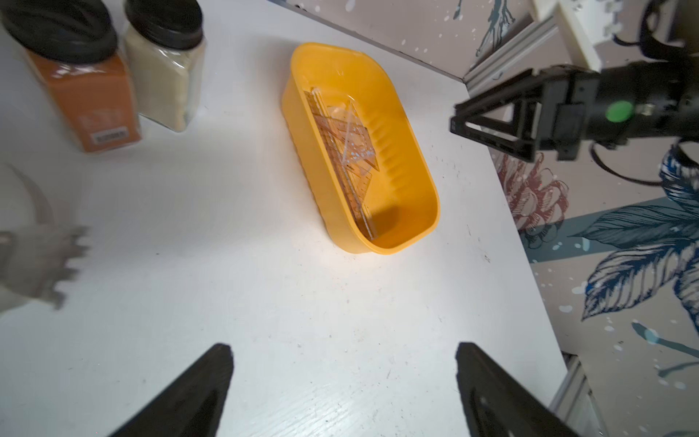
closer to camera (the surface at [125, 263] vs the surface at [296, 411]) - the surface at [125, 263]
measured depth of the surface at [302, 314] - 25.6 cm
depth of the surface at [229, 313] - 22.0 cm
nearest pick (the surface at [99, 221], the surface at [384, 420]) - the surface at [99, 221]
depth of the surface at [171, 270] - 20.5 cm
